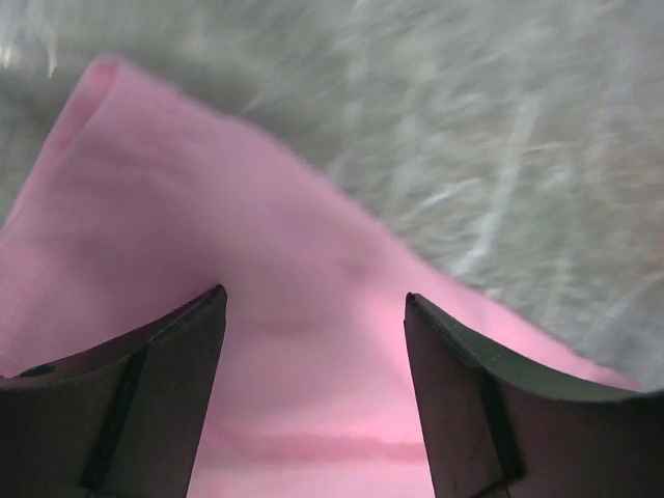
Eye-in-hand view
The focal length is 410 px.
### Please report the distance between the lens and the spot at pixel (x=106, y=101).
12.1 cm

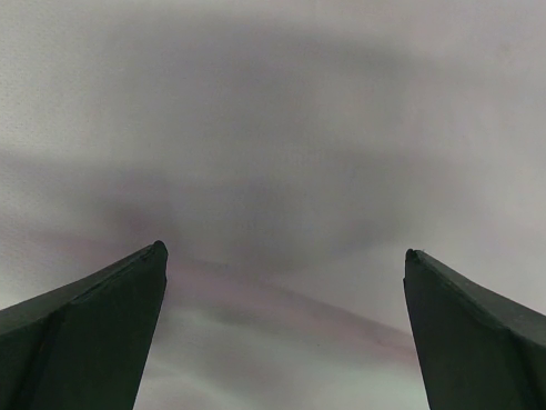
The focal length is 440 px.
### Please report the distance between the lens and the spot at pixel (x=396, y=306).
20.6 cm

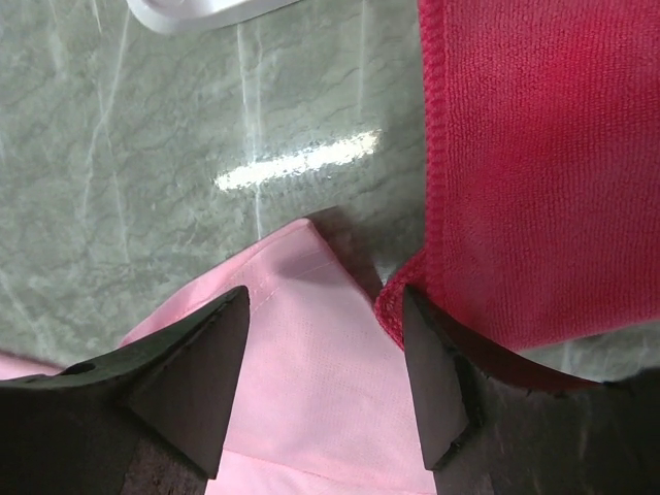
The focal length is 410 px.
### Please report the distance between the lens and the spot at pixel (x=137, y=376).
7.0 cm

